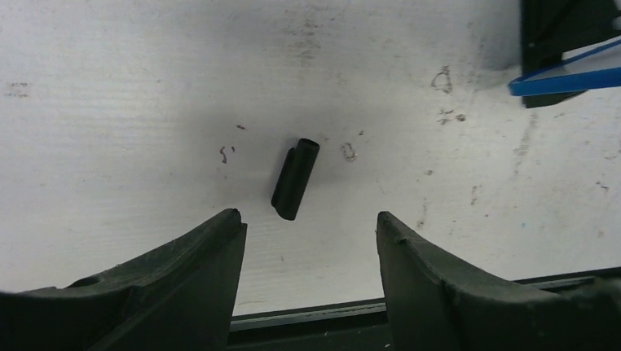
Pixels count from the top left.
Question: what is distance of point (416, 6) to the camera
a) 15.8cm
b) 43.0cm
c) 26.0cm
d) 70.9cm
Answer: a

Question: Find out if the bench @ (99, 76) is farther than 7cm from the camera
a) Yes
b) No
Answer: a

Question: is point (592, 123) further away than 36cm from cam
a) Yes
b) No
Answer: b

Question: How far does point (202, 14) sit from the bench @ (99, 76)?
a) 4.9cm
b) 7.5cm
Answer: a

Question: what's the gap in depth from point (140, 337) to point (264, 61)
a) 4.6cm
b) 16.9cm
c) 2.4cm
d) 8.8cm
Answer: d

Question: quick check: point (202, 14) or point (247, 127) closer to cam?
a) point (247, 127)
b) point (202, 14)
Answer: b

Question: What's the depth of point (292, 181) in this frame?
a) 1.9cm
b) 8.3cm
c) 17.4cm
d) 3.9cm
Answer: c

